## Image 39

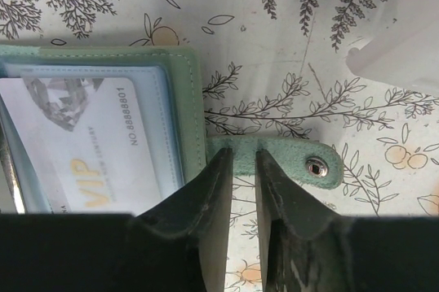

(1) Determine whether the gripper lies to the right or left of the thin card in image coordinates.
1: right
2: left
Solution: 1
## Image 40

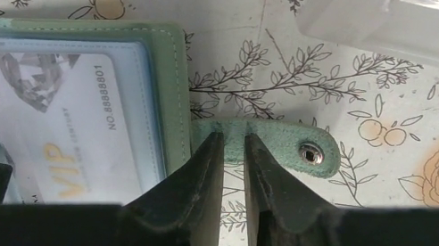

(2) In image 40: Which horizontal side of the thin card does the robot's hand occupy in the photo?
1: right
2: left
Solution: 1
